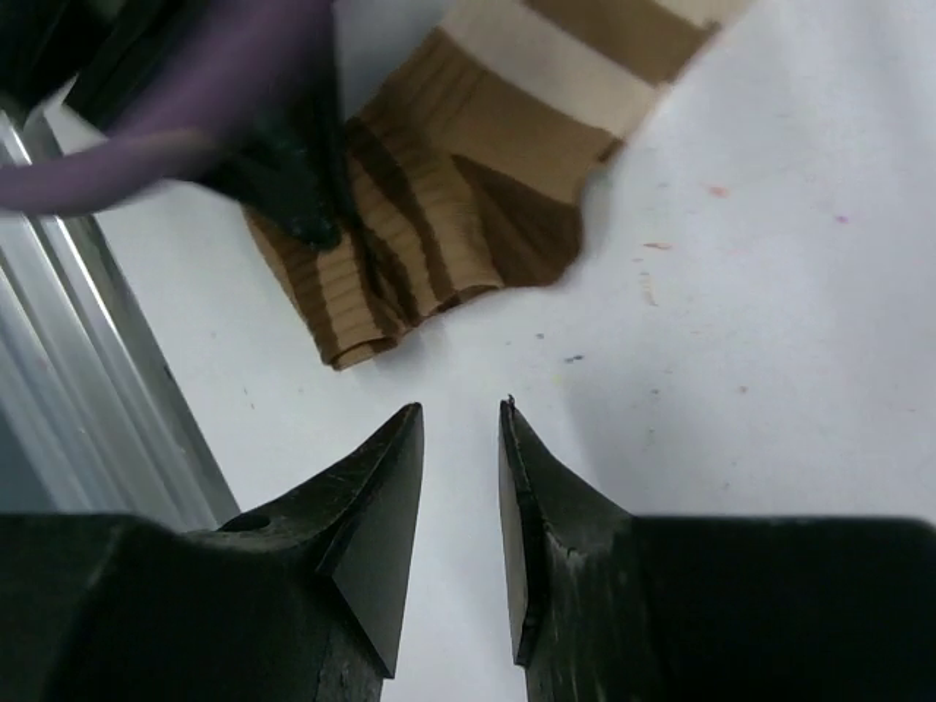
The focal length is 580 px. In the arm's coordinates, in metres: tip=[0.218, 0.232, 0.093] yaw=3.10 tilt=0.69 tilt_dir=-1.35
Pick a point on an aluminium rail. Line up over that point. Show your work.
Aluminium rail: at (88, 366)
Spot straight below the gripper: (514, 349)
Offset right in the picture ≈ -0.210 m
Offset up in the picture ≈ -0.018 m
Picture right, in the arm's axes = (cos(yaw), sin(yaw)) = (cos(3.10), sin(3.10)) = (-0.999, 0.042)
Picture up, in the arm's axes = (-sin(yaw), cos(yaw)) = (-0.042, -0.999)
Move = offset right · picture right + offset up · picture up = -0.210 · (-0.999, 0.042) + (-0.018) · (-0.042, -0.999) = (0.211, 0.009) m
New position = tip + move = (0.218, 0.232) + (0.211, 0.009) = (0.429, 0.241) m
Length of the move = √(0.211² + 0.009²) = 0.211 m
Lined up before moving (within 0.02 m)? 0.211 ≥ 0.02, so no
